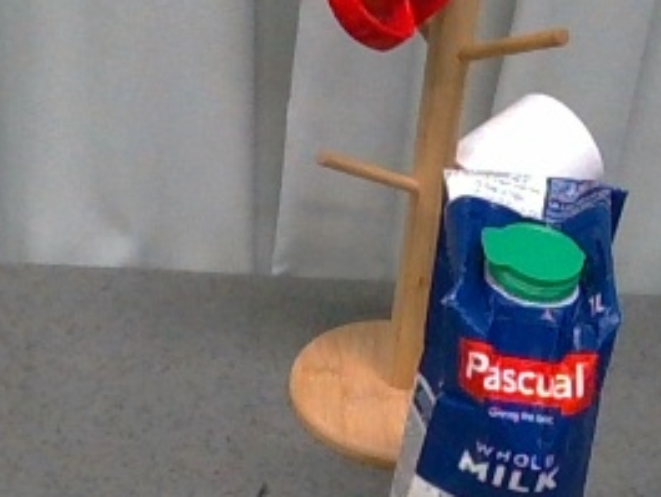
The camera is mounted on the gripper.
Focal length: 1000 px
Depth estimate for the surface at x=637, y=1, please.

roughly 61.4 centimetres

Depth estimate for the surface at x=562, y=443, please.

roughly 33.3 centimetres

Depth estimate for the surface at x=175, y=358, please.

roughly 60.2 centimetres

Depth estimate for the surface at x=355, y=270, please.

roughly 70.3 centimetres

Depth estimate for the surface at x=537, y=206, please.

roughly 35.6 centimetres

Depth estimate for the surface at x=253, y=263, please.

roughly 69.8 centimetres

